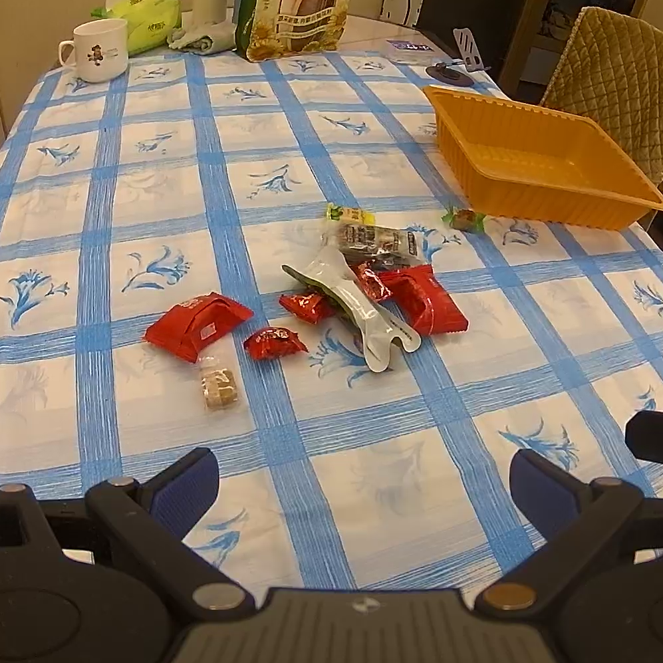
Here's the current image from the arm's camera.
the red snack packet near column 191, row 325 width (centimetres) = 3
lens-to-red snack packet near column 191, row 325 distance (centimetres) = 32
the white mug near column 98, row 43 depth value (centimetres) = 54
